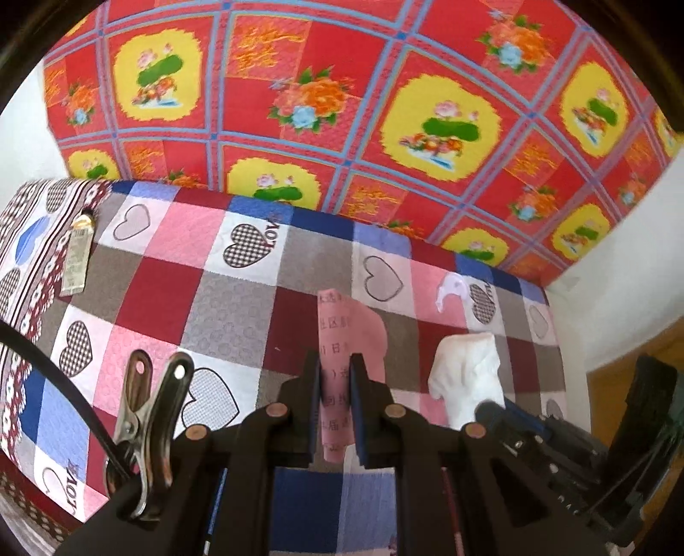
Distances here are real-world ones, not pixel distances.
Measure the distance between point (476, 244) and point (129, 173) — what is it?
50.2 cm

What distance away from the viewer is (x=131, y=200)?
0.244 m

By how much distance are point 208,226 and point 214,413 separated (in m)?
0.190

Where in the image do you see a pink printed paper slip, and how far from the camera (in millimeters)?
(340, 329), 112 millimeters

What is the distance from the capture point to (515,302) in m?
0.330

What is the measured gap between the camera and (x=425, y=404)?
0.223 meters

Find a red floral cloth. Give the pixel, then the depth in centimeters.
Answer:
(342,107), 19.7 centimeters

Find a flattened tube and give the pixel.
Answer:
[77, 257]

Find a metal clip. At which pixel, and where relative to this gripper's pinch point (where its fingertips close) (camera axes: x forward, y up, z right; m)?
(145, 419), offset (-0.082, 0.002, -0.047)

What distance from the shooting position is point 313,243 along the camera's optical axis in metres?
0.281

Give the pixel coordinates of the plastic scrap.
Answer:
(449, 293)

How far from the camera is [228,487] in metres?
0.046

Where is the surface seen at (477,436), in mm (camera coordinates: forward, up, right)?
(61, -44, 44)

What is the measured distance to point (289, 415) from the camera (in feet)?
0.251

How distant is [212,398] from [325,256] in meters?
0.179

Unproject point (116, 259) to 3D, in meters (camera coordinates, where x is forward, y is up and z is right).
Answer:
(0.209, 0.035, -0.228)

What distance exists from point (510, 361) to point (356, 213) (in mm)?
277

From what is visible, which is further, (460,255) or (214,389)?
(460,255)

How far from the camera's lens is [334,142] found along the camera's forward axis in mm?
231

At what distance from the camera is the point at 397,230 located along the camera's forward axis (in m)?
0.331

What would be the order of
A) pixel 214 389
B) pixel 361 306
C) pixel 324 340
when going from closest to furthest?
1. pixel 324 340
2. pixel 361 306
3. pixel 214 389

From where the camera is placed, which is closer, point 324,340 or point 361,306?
point 324,340

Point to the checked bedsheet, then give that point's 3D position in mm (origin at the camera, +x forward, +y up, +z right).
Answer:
[222,308], at (220, -14, -96)
